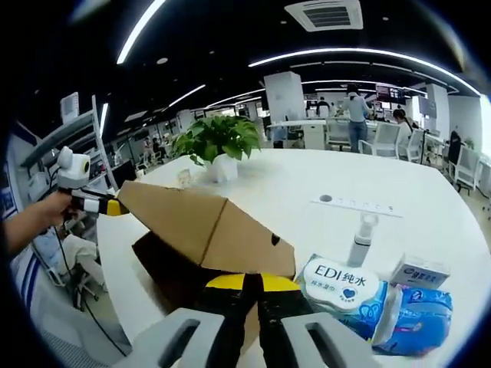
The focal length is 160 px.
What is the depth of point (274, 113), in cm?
480.9
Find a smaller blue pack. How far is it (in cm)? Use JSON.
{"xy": [341, 290], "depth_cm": 15.3}
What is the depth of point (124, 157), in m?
4.60
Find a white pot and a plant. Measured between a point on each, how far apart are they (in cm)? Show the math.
White pot: pixel (222, 170), depth ≈ 69.5 cm
Plant: pixel (212, 137), depth ≈ 59.3 cm
Difference across the image ≈ 12.1 cm
Depth difference = 69.5 - 59.3 = 10.2 cm
Distance = √(difference across the image² + depth difference²) = √(12.1² + 10.2²) = 15.8 cm
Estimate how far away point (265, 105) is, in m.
5.19
